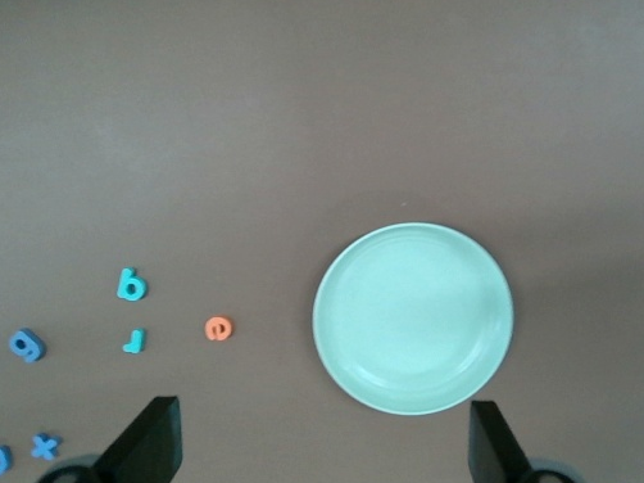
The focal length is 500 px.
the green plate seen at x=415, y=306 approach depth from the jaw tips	34 cm
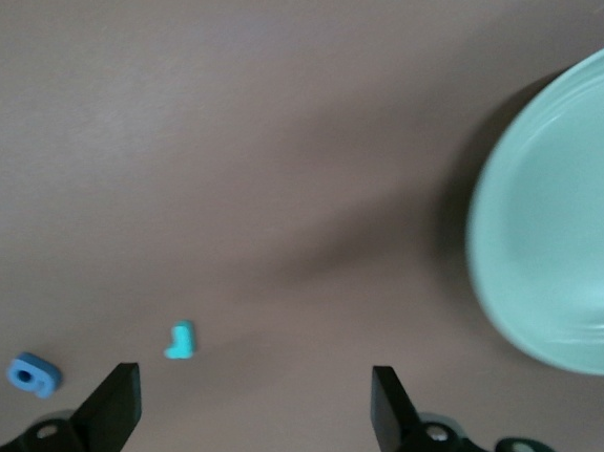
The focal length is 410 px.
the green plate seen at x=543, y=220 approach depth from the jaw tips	8 cm
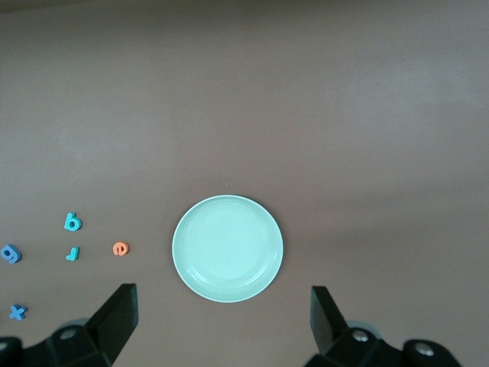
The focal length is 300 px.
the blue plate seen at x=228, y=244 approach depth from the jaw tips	38 cm
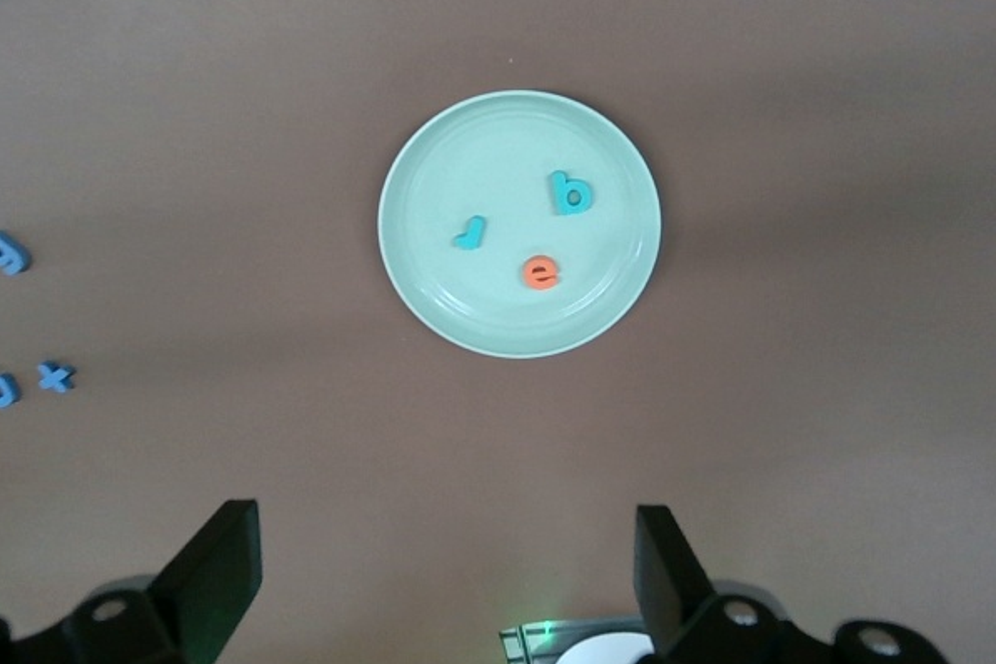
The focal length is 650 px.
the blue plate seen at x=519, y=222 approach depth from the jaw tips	32 cm
